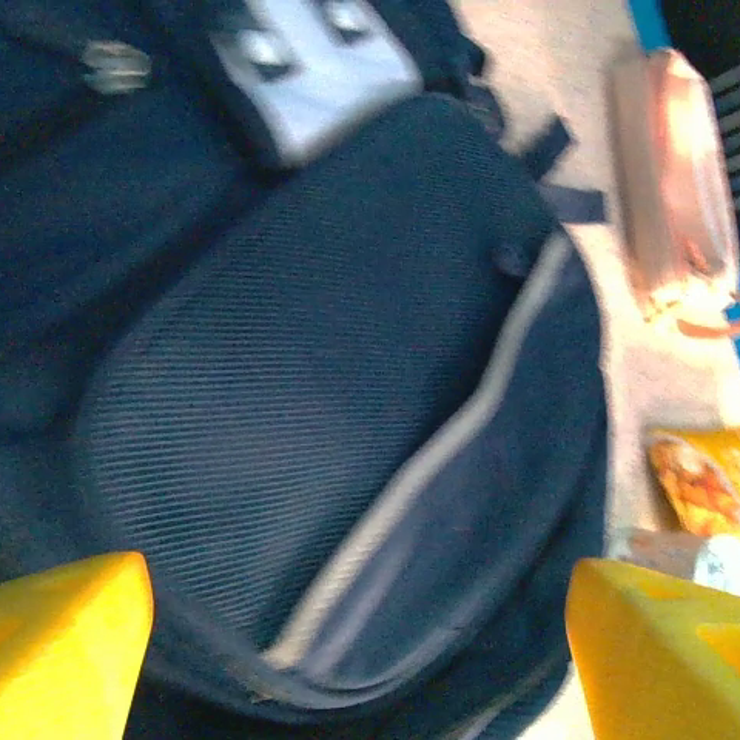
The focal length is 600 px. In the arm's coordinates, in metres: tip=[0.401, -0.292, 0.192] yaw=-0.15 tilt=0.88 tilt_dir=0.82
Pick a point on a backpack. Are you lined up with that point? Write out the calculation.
Backpack: pixel (198, 322)
Spot straight below the gripper: (179, 550)
Offset right in the image ≈ 0.000 m
Offset up in the image ≈ 0.065 m
Image right, in the arm's axes = (cos(yaw), sin(yaw)) = (cos(-0.15), sin(-0.15)) = (0.989, -0.149)
Image up, in the arm's axes = (-sin(yaw), cos(yaw)) = (0.149, 0.989)
Move = offset right × image right + offset up × image up = 0.000 × (0.989, -0.149) + 0.065 × (0.149, 0.989) = (0.010, 0.064) m
Target = tip + move = (0.401, -0.292) + (0.010, 0.064) = (0.411, -0.228) m
Distance to move = √(0.010² + 0.064²) = 0.065 m
Lined up (within 0.02 m)? 0.065 ≥ 0.02, so no
